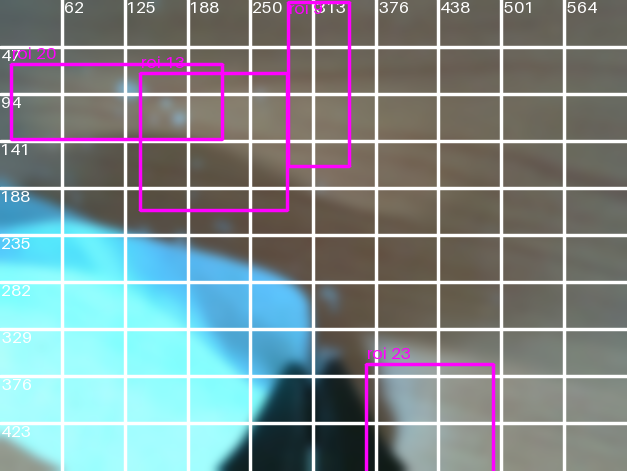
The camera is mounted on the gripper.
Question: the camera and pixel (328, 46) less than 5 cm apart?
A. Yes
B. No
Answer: B

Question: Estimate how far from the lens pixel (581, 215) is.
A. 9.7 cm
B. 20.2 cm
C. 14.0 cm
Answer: A

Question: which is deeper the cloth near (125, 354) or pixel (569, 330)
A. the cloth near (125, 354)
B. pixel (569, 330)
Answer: A

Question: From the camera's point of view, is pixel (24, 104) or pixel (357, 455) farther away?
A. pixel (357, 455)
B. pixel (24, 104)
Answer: B

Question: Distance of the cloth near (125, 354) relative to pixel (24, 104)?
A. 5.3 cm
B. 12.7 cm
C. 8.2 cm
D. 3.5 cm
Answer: C

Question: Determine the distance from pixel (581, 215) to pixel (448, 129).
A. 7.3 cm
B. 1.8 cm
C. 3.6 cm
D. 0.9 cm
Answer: C

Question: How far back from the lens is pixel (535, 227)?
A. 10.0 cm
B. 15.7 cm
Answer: A

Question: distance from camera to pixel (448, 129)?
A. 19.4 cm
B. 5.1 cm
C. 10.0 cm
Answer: C

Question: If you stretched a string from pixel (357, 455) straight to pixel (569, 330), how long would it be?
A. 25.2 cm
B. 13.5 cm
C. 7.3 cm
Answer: C

